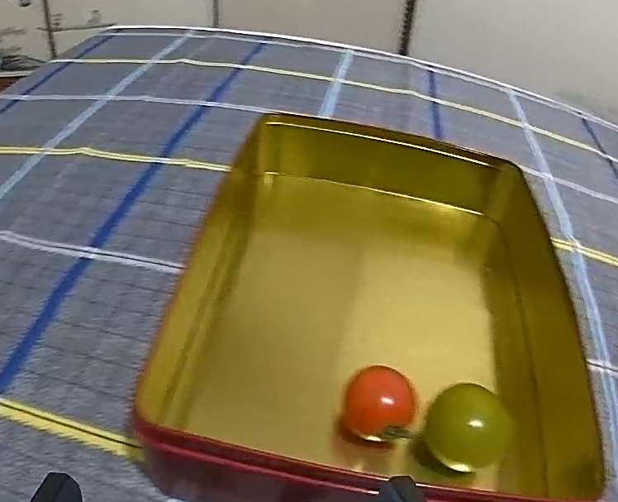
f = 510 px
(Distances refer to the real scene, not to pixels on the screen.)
Q: Length of the straight line joining the spot at (76, 319) and the spot at (582, 77)? Tell me briefly.
A: Approximately 99.2 cm.
Q: Could you estimate how far the spot at (76, 319) is from the camera? Tell me briefly.
A: It's 23.8 cm away.
Q: Looking at this photo, would you say the spot at (193, 369) is nearer to the camera than the spot at (84, 483)?
A: no
Q: Find the distance between the spot at (582, 77) and the camera. Tell me briefly.
A: I'd say 86.2 cm.
Q: What's the camera's distance to the spot at (11, 10)? Tell me briefly.
A: Depth: 117.9 cm.
Q: Of the spot at (385, 371) and the spot at (411, 117), which sits deeper in the scene? Tell me briefly.
A: That would be the spot at (411, 117).
